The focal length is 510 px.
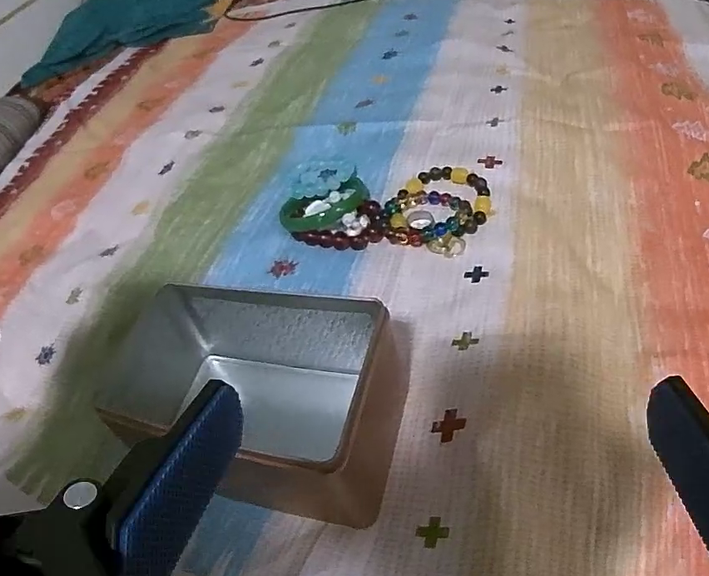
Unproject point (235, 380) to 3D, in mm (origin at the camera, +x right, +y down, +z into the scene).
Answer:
(-75, 58, 311)

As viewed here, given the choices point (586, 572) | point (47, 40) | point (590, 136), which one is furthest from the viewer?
point (47, 40)

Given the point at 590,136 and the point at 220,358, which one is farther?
the point at 590,136

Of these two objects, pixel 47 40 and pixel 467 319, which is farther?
pixel 47 40

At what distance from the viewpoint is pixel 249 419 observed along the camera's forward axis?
0.29m

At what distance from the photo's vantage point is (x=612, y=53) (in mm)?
483

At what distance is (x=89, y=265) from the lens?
1.388 ft

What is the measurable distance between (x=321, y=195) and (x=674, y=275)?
0.902ft

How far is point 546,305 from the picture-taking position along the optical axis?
29.6 centimetres

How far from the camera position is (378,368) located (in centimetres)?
22.8

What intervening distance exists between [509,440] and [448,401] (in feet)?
0.13

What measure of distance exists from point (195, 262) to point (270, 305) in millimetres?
147

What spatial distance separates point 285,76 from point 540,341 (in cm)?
46.8

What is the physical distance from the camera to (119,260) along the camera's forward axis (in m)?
0.42

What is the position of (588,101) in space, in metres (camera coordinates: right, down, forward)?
(0.218, -0.178, 0.427)

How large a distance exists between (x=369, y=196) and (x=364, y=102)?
6.15 inches

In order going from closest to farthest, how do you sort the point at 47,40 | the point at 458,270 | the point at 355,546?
the point at 355,546 < the point at 458,270 < the point at 47,40

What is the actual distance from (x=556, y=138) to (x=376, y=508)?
0.33 m

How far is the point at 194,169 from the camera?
0.49 meters

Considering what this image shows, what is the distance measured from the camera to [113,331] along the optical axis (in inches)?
14.17

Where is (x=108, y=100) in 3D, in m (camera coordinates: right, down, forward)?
(-0.395, -0.275, 0.694)

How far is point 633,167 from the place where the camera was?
356 mm

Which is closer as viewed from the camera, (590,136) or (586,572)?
(586,572)
